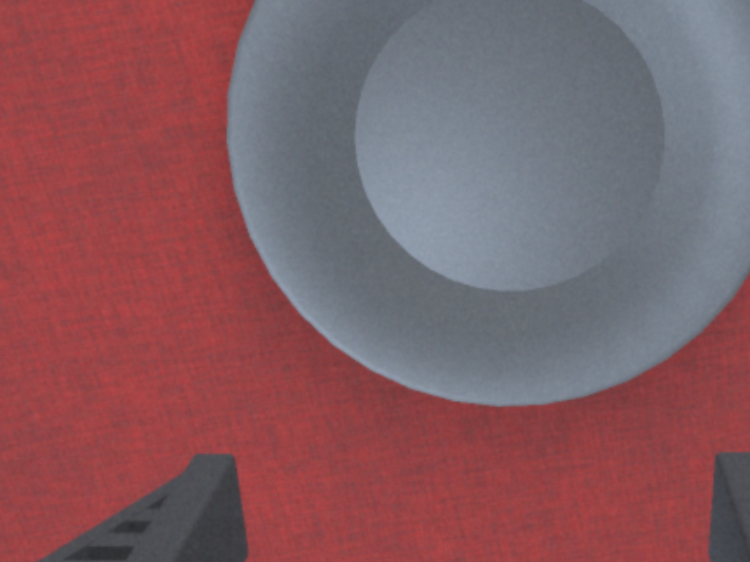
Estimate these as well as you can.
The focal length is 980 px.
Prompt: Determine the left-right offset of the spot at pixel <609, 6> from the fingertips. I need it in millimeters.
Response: Estimate: 36 millimeters right.

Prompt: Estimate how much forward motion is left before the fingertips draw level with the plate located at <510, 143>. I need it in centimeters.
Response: That'd be 27.3 centimeters.

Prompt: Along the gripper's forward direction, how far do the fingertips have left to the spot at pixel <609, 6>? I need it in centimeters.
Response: 27.3 centimeters from the fingertips.

